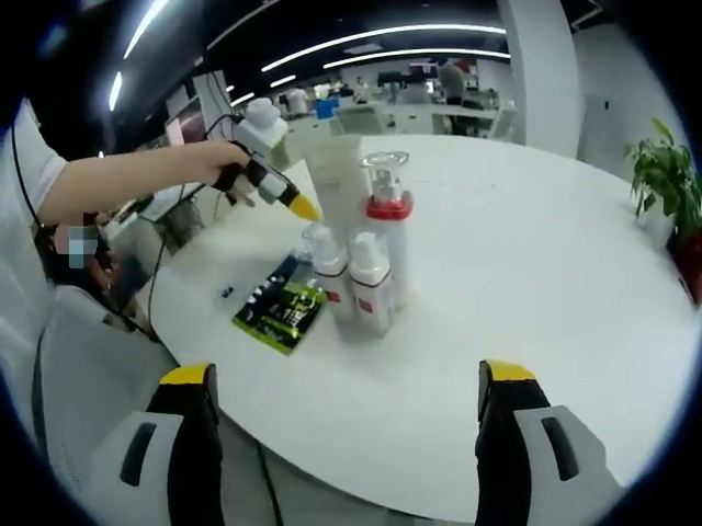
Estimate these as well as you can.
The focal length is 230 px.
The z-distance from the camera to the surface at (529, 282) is 24 cm.
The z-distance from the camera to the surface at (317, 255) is 20 cm.
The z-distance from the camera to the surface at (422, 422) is 16 cm.
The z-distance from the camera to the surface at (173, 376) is 8 cm.
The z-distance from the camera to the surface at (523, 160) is 57 cm.
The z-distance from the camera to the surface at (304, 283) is 32 cm.
